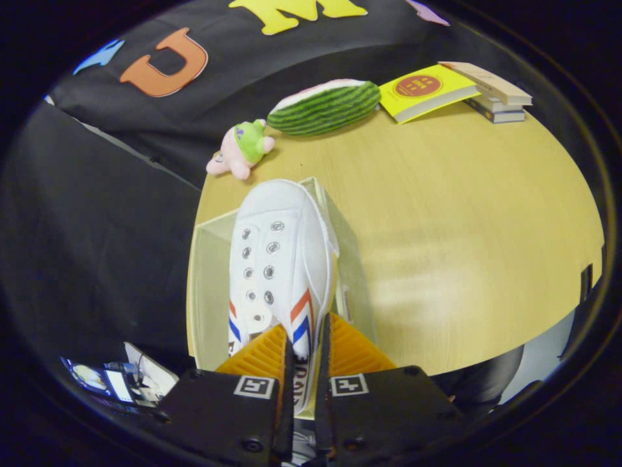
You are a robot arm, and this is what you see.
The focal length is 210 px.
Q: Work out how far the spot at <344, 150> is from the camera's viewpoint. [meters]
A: 0.406
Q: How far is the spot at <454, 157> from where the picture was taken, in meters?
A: 0.288
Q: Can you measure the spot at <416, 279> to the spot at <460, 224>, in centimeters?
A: 11.7
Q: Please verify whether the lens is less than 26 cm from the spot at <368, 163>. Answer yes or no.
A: No.
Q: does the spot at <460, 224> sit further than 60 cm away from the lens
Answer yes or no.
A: No.
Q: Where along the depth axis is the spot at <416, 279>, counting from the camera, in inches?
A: 10.0
